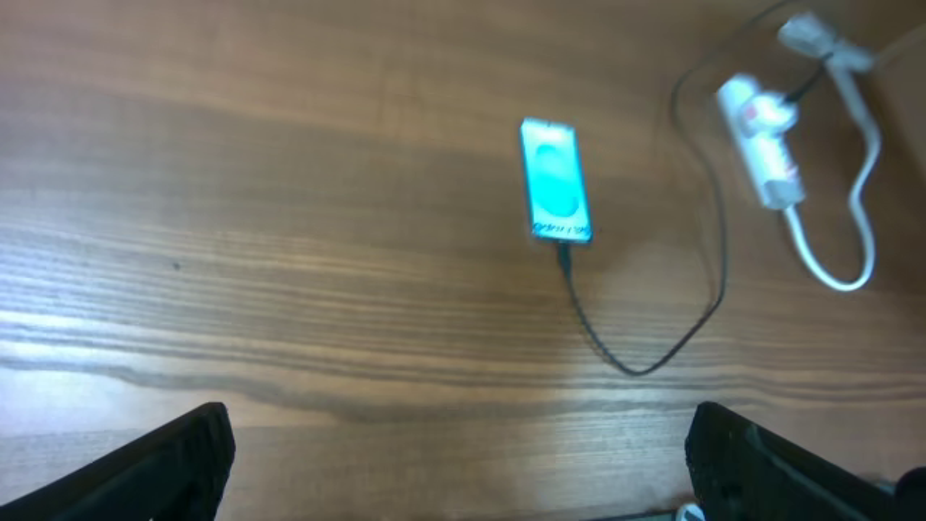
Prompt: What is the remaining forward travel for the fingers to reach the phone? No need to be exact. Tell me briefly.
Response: 41 centimetres forward.

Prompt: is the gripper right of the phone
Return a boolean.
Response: False

